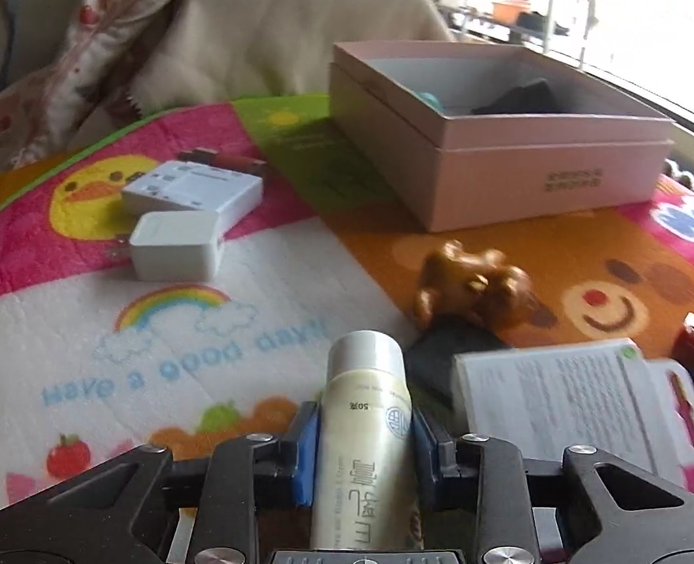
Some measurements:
the cream-coloured tube at (362, 430) z distance from camera:
11.7 centimeters
the brown animal figurine at (470, 279) z distance from camera:
19.5 centimeters
the pink open box at (493, 155) z distance from camera:
24.7 centimeters
